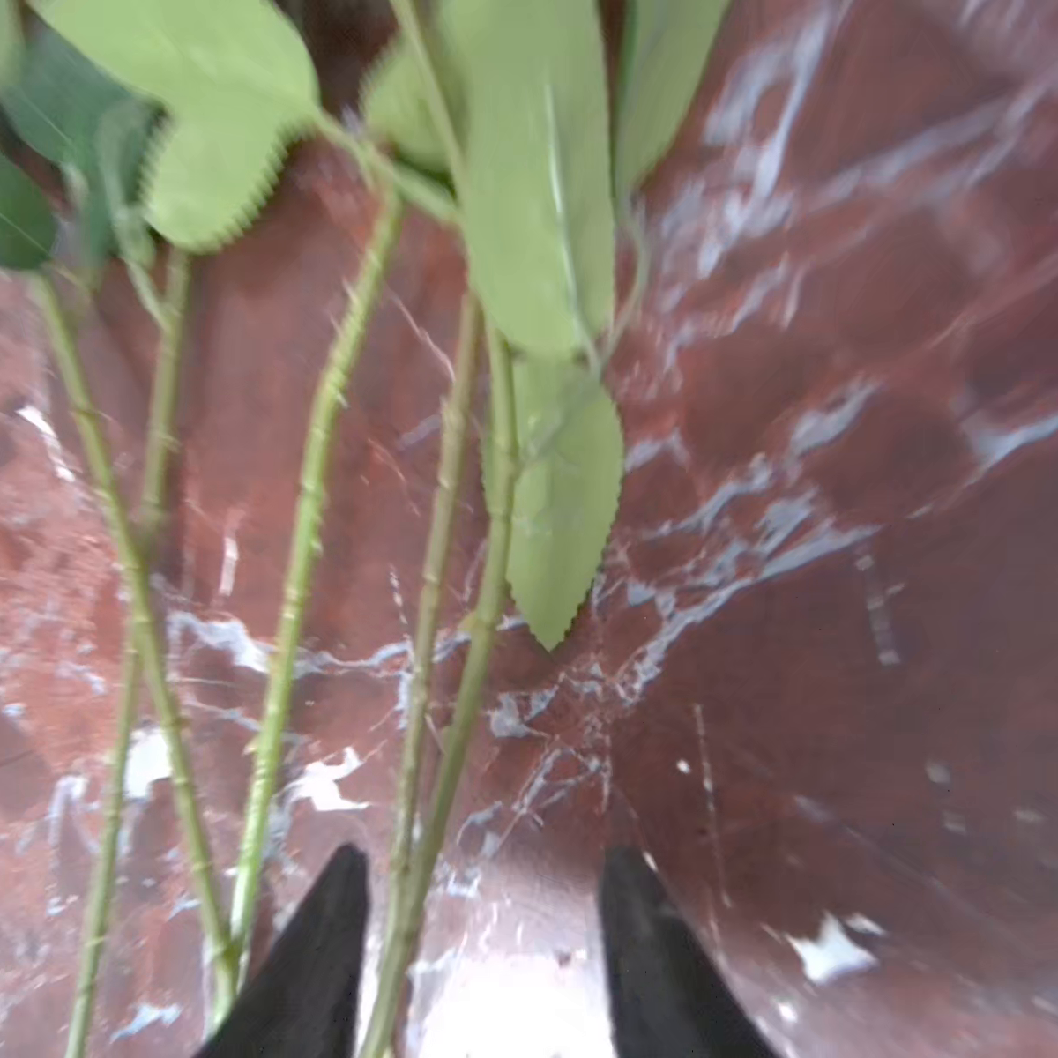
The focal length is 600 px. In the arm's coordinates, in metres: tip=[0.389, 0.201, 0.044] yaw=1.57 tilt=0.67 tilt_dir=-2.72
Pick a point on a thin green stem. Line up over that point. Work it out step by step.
Thin green stem: at (490, 600)
Where the gripper would land: (519, 811)
Error right in the image ≈ -0.005 m
Error up in the image ≈ 0.041 m
Image right, in the arm's axes = (cos(yaw), sin(yaw)) = (cos(1.57), sin(1.57)) = (0.001, 1.000)
Image up, in the arm's axes = (-sin(yaw), cos(yaw)) = (-1.000, 0.001)
Move = error right × image right + error up × image up = -0.005 × (0.001, 1.000) + 0.041 × (-1.000, 0.001) = (-0.041, -0.005) m
Target = tip + move = (0.389, 0.201) + (-0.041, -0.005) = (0.348, 0.196) m
Length of the move = √((-0.041)² + (-0.005)²) = 0.041 m
Lined up already (within 0.02 m)? 0.041 ≥ 0.02, so no
